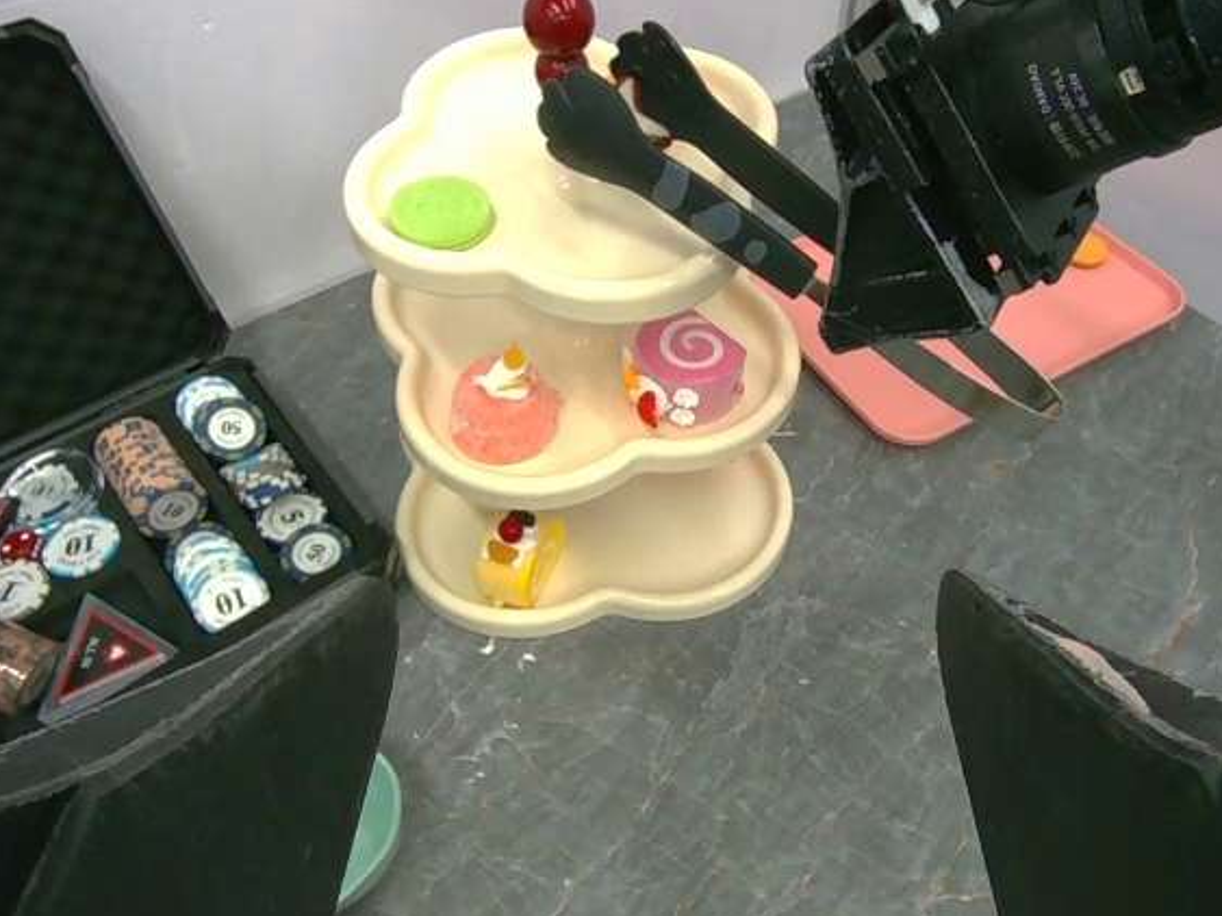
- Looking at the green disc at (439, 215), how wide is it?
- 4.4 centimeters
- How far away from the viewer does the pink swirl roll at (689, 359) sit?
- 47.4 centimeters
